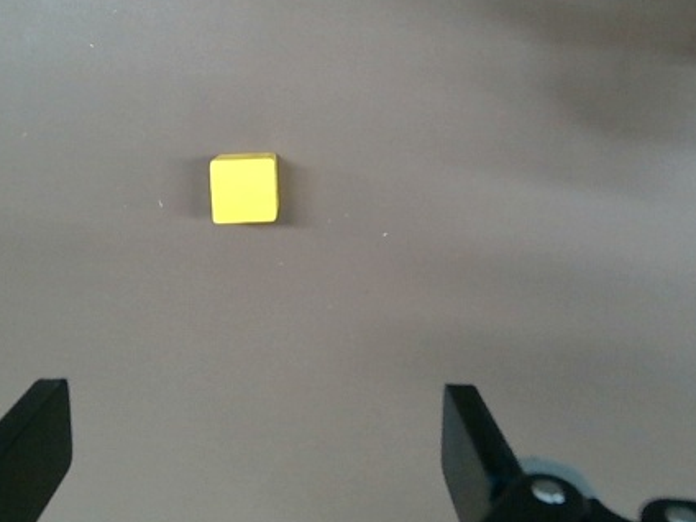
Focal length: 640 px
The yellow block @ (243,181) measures five centimetres across.
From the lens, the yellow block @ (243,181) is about forty-nine centimetres away.
